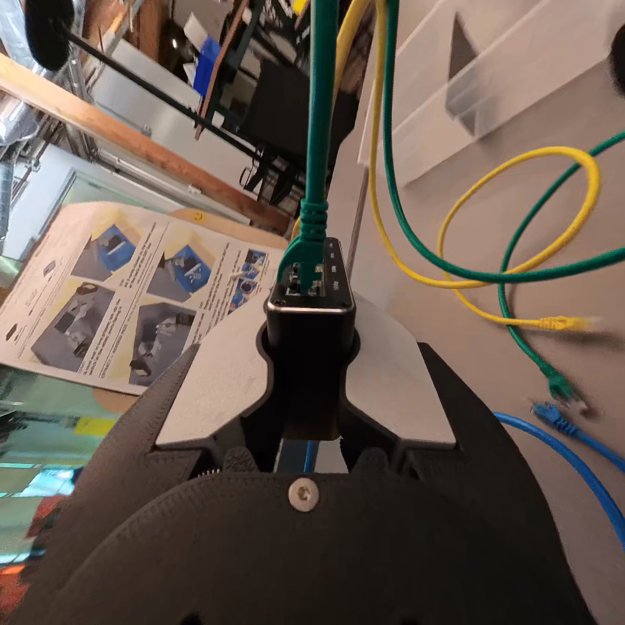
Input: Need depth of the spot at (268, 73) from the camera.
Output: 99.7cm
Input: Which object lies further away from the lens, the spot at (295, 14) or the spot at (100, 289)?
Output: The spot at (295, 14)
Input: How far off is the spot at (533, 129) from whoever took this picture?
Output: 32.0cm
